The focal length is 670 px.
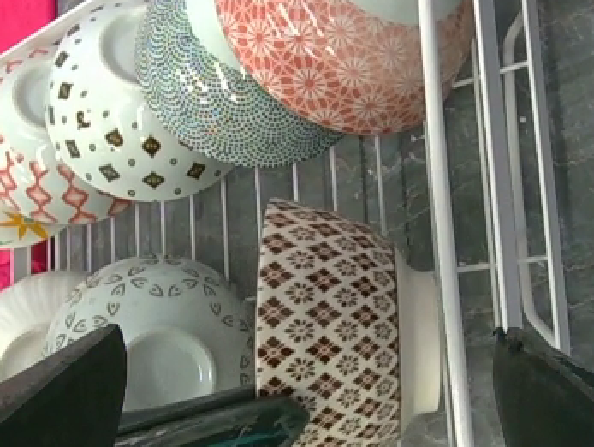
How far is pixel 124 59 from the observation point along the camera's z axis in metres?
0.334

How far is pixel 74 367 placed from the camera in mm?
117

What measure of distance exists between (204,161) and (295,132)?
7.1 centimetres

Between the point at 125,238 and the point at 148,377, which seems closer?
the point at 148,377

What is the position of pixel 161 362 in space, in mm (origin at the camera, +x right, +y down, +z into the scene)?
(-62, 64, 306)

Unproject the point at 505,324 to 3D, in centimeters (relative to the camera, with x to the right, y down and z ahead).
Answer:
(6.8, 3.3, 21.3)

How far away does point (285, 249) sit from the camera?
0.215 metres

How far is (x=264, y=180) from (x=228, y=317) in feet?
0.424

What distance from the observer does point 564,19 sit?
325mm

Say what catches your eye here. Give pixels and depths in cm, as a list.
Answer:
- rack [447, 238]: 19.7 cm

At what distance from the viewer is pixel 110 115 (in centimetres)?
33.3

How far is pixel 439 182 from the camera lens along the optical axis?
0.654 feet

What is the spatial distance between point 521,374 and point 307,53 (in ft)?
0.532

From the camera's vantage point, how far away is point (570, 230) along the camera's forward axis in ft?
1.019

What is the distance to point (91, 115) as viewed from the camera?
336mm

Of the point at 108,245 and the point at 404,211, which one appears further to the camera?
the point at 108,245

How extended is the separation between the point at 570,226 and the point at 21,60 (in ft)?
1.039

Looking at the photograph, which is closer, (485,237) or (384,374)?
(384,374)
